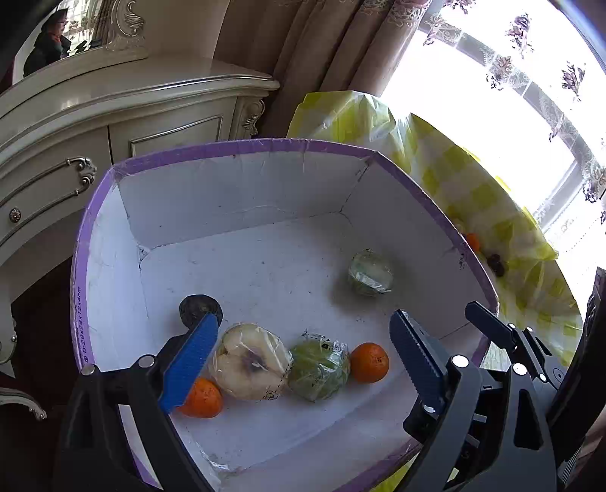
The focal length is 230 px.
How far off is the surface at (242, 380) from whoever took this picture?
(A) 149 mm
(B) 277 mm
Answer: (A)
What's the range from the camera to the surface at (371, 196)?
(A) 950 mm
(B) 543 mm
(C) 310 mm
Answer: (C)
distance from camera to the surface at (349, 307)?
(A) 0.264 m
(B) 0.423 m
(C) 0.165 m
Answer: (A)
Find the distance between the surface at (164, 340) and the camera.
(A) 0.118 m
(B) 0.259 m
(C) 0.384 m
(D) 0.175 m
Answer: (D)
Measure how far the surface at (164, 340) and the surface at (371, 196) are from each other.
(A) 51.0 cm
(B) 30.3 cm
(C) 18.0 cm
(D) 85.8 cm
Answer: (B)
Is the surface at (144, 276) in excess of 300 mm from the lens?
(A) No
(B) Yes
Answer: (A)
